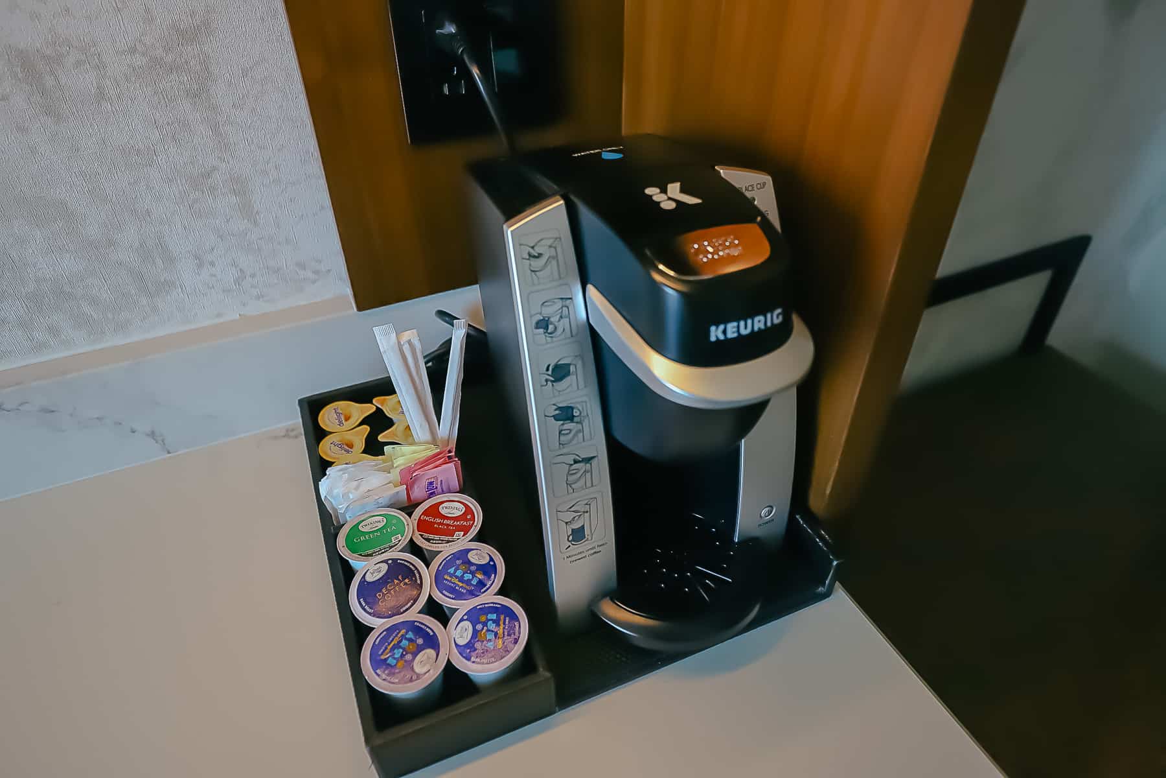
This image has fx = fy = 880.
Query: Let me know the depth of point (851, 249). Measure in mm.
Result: 518
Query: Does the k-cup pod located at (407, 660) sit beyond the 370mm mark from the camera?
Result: Yep
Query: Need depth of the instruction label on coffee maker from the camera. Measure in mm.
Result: 515
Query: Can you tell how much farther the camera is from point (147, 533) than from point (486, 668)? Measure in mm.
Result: 171
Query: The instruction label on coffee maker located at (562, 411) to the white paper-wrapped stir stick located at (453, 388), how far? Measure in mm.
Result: 135
